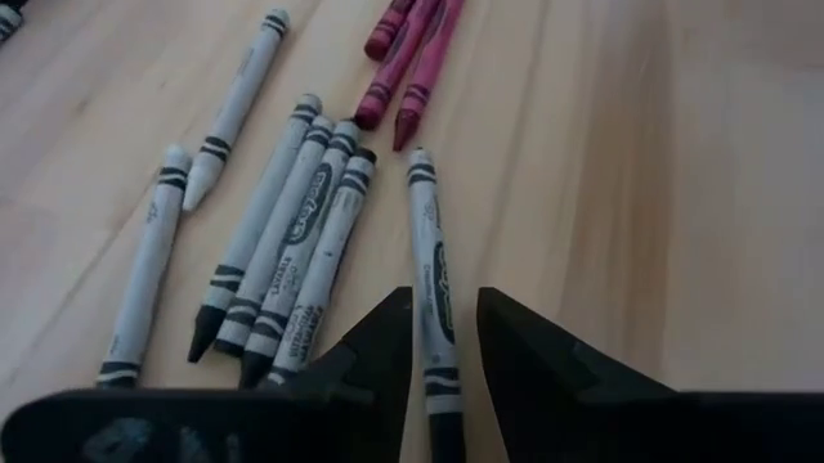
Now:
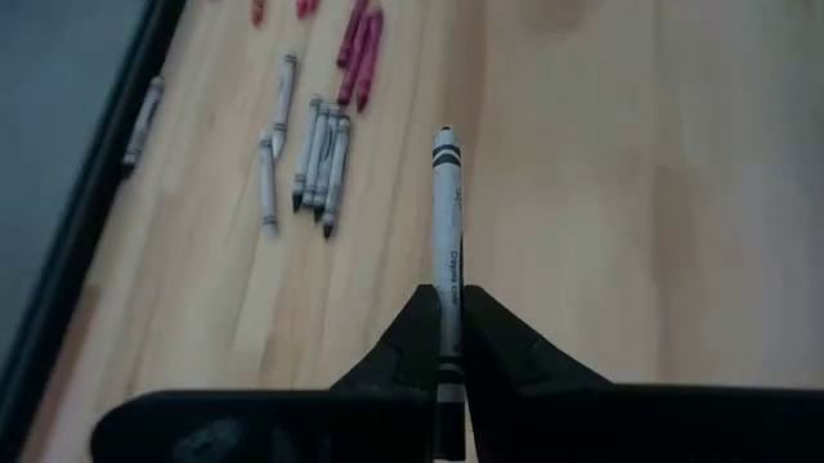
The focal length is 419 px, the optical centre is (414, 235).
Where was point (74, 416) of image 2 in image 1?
out of view
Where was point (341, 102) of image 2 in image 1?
[363, 122]
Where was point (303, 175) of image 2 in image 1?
[237, 270]
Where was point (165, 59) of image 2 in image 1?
out of view
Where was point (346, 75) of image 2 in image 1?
[383, 72]
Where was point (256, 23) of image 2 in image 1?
out of view
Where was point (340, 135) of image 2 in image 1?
[346, 191]
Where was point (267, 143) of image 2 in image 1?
[177, 175]
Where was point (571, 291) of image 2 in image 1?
out of view
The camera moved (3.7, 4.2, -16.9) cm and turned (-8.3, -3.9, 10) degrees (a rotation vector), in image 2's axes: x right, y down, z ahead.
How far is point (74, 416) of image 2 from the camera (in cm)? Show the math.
Match in image 1: out of view, so can't triangulate
Depth ≈ 27.3 cm
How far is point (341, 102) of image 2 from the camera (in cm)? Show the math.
Match in image 1: (363, 122)
Lens distortion: small
Without the rotation = (363, 122) rotated by (8.3, 3.9, -10) degrees = (365, 64)
Parallax in y = 64 - 102 = -38 px
Pixels from centre = 64 - 235 = -171 px
Depth = (focal length × move down - pixels from centre × move ahead) / parallax = (419 × 4.2 - (-171) × (-16.9)) / (-38) = (1759.8 - 2889.9) / (-38) = -1130.1 / (-38) = 29.7 cm
